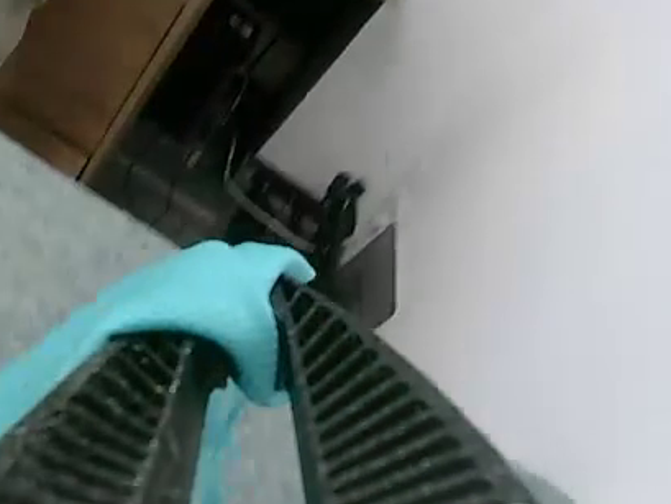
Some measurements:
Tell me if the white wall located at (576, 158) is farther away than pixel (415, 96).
no
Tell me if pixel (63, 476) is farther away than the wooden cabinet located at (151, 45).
no
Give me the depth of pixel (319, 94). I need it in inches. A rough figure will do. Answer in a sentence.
Relative to the camera, pixel (319, 94) sits at a depth of 63 inches.
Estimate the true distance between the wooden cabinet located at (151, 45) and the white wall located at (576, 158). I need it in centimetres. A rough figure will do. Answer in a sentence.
Between the wooden cabinet located at (151, 45) and the white wall located at (576, 158), the distance is 67 centimetres.
